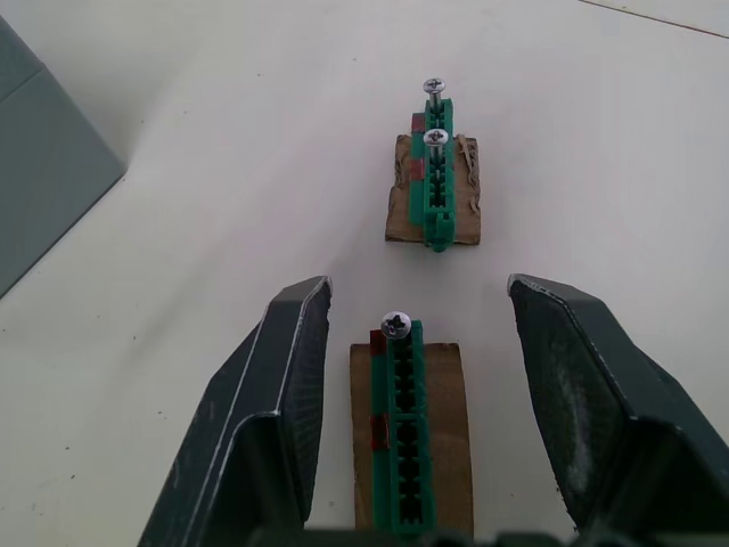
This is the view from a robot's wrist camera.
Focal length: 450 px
### With pixel <316, 442> as zero, what's the depth of pixel <401, 237>?
5.0 cm farther.

### Could you estimate how far the green screw holder located at <401, 457> is from the camera?
Its depth is about 8.7 cm.

### At what distance from the camera does pixel <379, 384> appear?
Its depth is about 9.5 cm.

### Need depth of pixel <613, 475> from the camera.
Estimated at 6.1 cm.

### Tell me the distance from the viewpoint to pixel <107, 319>.
12.4 cm or so.

### Determine whether pixel <481, 260> is located at a distance greater than 24 cm from the camera.
no

### Distance from the green screw holder located at <401, 457> to pixel <316, 442>?
roughly 2.1 cm

### Quick check: how far is pixel <107, 319> from pixel <493, 158>?
Roughly 12.3 cm.

